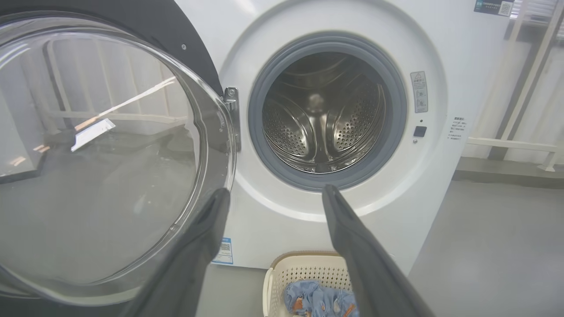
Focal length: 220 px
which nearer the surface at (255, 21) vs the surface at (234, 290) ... surface at (255, 21)
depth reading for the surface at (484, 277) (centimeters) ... 67
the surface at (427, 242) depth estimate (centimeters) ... 81
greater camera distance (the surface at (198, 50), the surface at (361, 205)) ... surface at (361, 205)
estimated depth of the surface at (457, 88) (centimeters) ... 40
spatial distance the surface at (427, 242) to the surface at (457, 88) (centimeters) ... 63
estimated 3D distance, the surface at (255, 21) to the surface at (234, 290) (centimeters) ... 65
